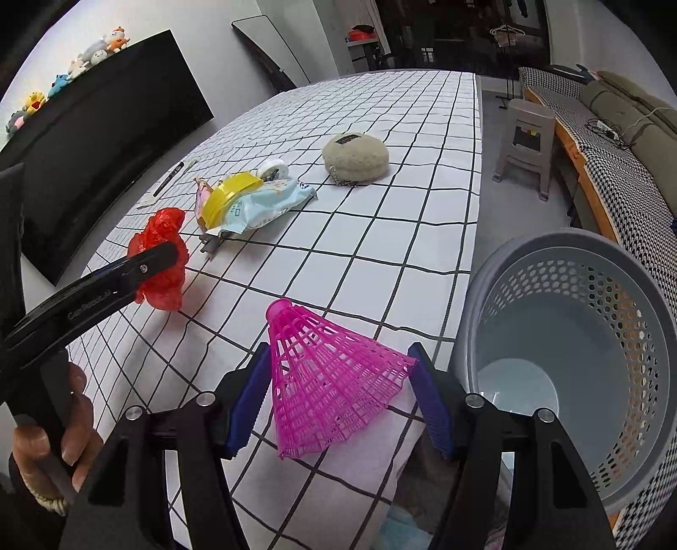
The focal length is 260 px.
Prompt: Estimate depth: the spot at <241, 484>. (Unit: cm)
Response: The spot at <241, 484> lies at roughly 11.4 cm from the camera.

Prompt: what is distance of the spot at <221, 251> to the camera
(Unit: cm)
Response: The estimated depth of the spot at <221, 251> from the camera is 25.2 cm.

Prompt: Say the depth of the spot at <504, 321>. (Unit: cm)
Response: The z-distance from the camera to the spot at <504, 321> is 26.6 cm.

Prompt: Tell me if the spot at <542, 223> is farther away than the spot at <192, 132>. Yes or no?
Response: no

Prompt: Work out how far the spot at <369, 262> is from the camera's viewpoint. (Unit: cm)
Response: Looking through the camera, the spot at <369, 262> is about 18.8 cm away.

